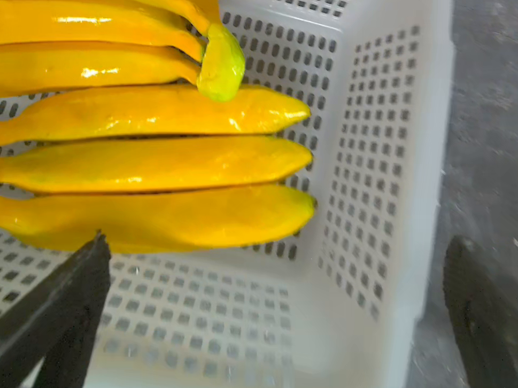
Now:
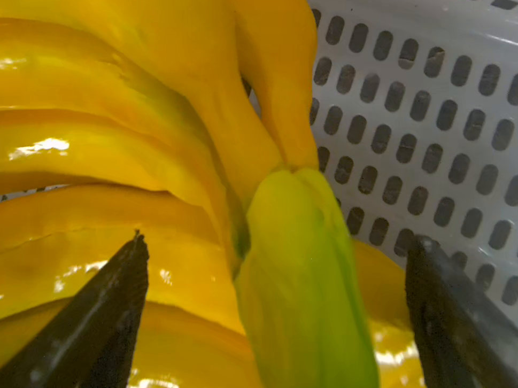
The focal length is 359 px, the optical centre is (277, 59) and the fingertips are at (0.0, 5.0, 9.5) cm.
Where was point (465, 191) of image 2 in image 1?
[285, 80]
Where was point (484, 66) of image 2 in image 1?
[288, 29]
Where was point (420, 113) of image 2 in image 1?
[265, 50]
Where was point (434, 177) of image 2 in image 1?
[272, 76]
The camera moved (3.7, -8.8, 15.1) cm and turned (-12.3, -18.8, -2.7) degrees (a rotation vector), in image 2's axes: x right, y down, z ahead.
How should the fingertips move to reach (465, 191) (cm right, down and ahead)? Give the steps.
Match in image 1: (285, 80)
Lens distortion: small
Corrected for the turn = (285, 80) rotated by (12.3, 18.8, 2.7) degrees = (410, 4)
Parallax in y = 4 - 191 = -187 px
Pixels from centre = 4 - 59 = -55 px
Depth = (focal length * move down - pixels from centre * move ahead) / parallax = (359 * (-8.8) - (-55) * 15.1) / (-187) = (-3159.2 - (-830.5)) / (-187) = -2328.7 / (-187) = 12.5 cm
Right of the camera ~ 6.6 cm
Down from the camera ~ 4.3 cm
From the fingertips = (right, down, depth) - fingertips = (6.6, 4.3, 12.5) - (0.0, 5.0, 9.5) = (6.6, -0.7, 3.0) cm
Between the fingers? no
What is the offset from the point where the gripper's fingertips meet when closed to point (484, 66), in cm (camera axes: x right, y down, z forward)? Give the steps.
Match in image 1: (288, 29)
Lens distortion: small
Corrected for the turn = (288, 29) rotated by (12.3, 18.8, 2.7) degrees = (419, -53)
Parallax in y = -53 - 66 = -119 px
Pixels from centre = -53 - 59 = -112 px
Depth = (focal length * move down - pixels from centre * move ahead) / parallax = (359 * (-8.8) - (-112) * 15.1) / (-119) = (-3159.2 - (-1691.2)) / (-119) = -1468 / (-119) = 12.3 cm
Right of the camera = (x - centre x) * depth / focal length = (484 - 277) * 12.3 / 359 = 7.1 cm
Down from the camera = (y - centre y) * depth / focal length = (66 - 59) * 12.3 / 359 = 0.2 cm
From the fingertips = (right, down, depth) - fingertips = (7.1, 0.2, 12.3) - (0.0, 5.0, 9.5) = (7.1, -4.8, 2.8) cm
Between the fingers? no
